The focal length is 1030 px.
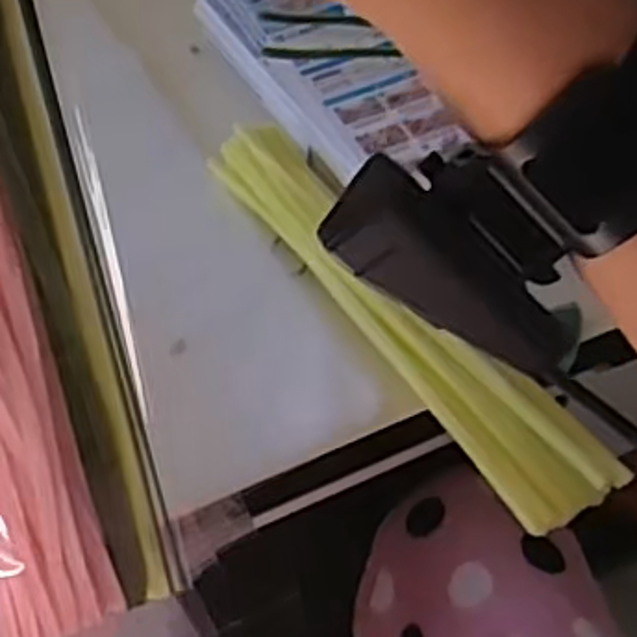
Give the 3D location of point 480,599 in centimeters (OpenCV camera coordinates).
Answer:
(8.8, 15.4, 56.9)

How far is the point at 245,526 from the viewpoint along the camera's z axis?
51.4 centimetres

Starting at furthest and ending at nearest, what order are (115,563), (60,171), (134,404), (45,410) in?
(115,563) > (134,404) > (45,410) > (60,171)

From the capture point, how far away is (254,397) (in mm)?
567

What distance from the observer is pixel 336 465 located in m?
0.55

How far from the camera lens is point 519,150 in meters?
0.24

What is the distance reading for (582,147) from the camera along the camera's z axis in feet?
0.80

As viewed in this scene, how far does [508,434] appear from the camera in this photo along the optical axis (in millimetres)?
521

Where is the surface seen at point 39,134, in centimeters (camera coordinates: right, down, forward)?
(-8.1, -5.4, 29.8)

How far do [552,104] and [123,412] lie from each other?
20.4cm

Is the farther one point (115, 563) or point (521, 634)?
point (521, 634)

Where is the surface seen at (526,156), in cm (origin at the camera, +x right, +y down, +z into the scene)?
(4.8, -3.7, 24.5)

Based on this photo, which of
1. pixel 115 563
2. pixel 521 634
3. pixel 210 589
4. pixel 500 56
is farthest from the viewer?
pixel 210 589

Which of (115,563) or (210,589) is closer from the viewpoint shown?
(115,563)

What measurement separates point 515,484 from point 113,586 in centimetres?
20.0

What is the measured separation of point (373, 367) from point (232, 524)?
0.11 metres

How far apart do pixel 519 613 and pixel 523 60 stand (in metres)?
0.40

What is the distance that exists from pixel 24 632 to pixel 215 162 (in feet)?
1.06

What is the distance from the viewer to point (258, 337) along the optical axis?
0.59 m

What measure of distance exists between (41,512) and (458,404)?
0.23m

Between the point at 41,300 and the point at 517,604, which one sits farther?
the point at 517,604

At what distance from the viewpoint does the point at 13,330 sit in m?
0.32

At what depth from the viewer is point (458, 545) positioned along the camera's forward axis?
595mm
